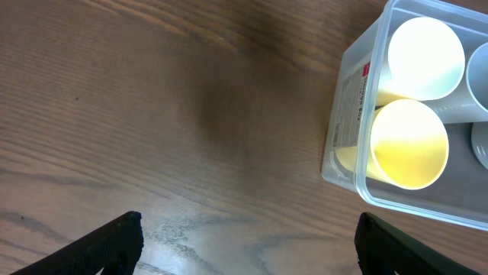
Input: Give me the depth of the yellow cup at 409,146.
Output: 9.5 inches
Input: How far must I push the gripper forward so the fingertips line up with the container at 451,202?
Output: 6.8 inches
Input: In the gripper frame, how far must I translate up or down so I'm aligned with the white cup at 422,69?
Output: up: 1.2 inches
Input: how far do the fingers have to go forward to get to the white cup at 422,69
Output: 6.1 inches
Input: Looking down from my wrist, is the yellow cup at 409,146 off to my left? (yes/no)
Output: no
